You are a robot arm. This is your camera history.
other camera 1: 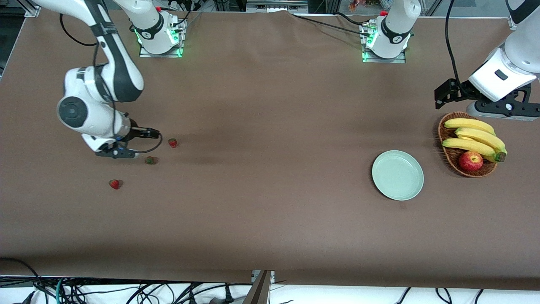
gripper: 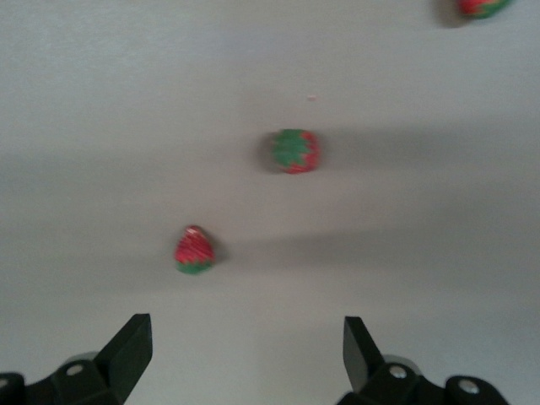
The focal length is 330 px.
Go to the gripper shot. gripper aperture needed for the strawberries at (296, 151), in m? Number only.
0.033
